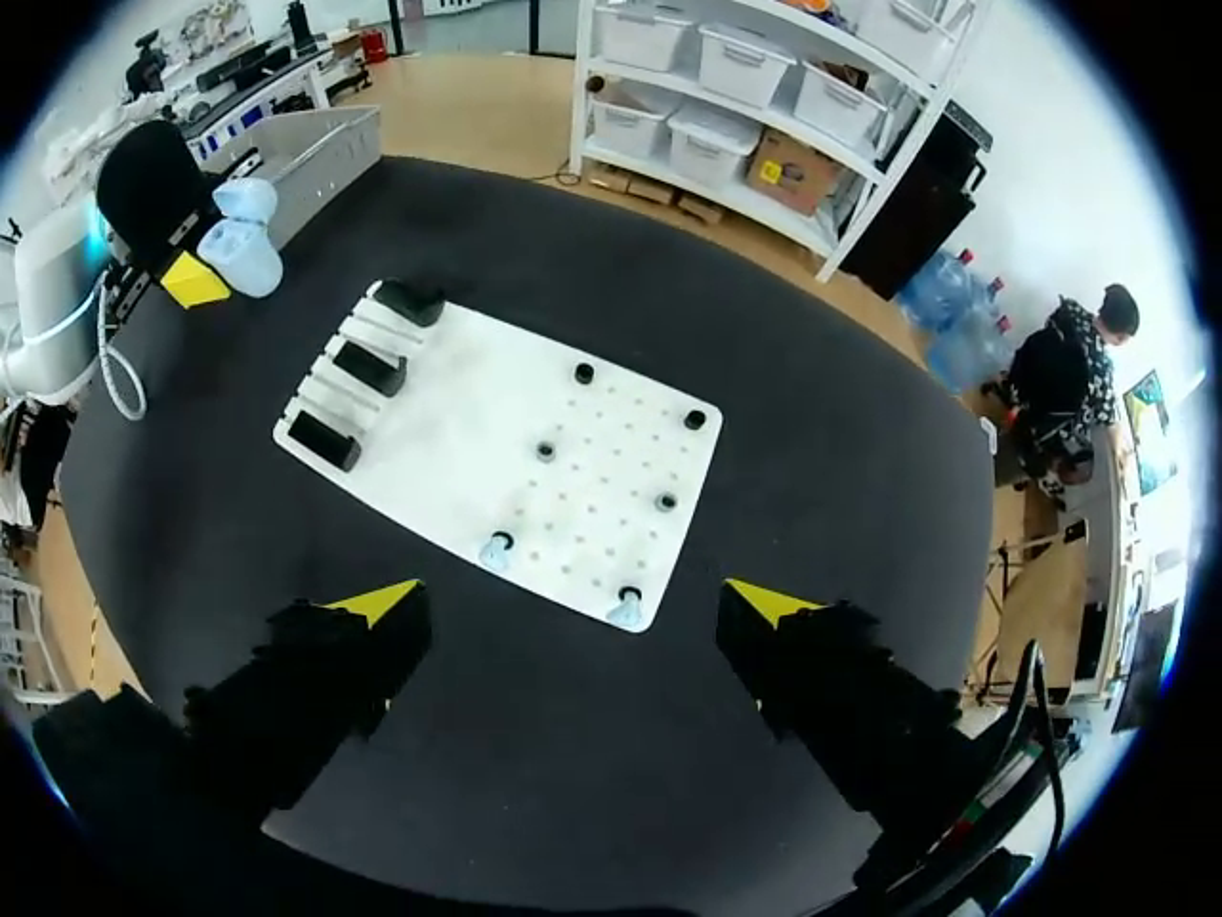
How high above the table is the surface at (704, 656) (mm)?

Roughly 0 millimeters

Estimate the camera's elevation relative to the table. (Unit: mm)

Roughly 248 millimeters

